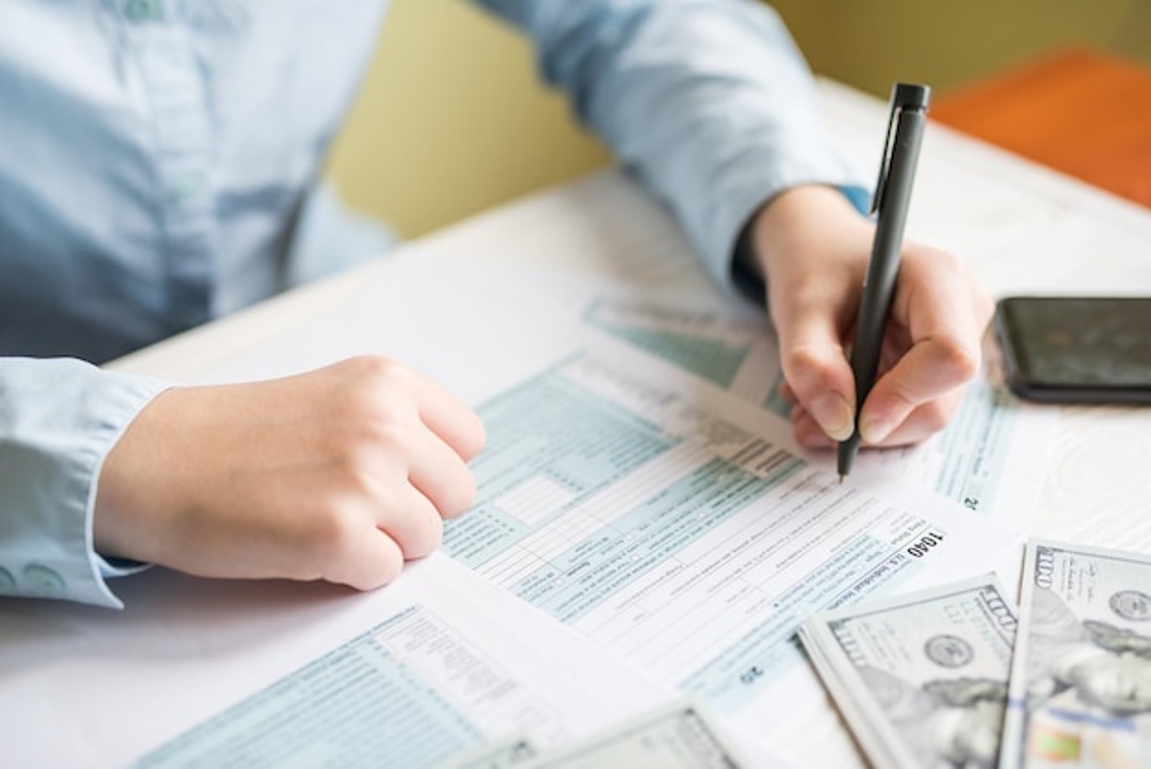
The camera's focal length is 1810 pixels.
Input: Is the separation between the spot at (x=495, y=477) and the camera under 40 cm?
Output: no
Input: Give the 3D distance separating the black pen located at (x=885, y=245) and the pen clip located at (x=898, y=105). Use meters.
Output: around 0.046 m
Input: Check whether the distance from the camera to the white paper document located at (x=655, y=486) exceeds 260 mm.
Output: yes
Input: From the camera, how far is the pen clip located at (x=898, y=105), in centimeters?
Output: around 57.2 cm
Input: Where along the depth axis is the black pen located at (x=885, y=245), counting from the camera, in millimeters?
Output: around 589 mm
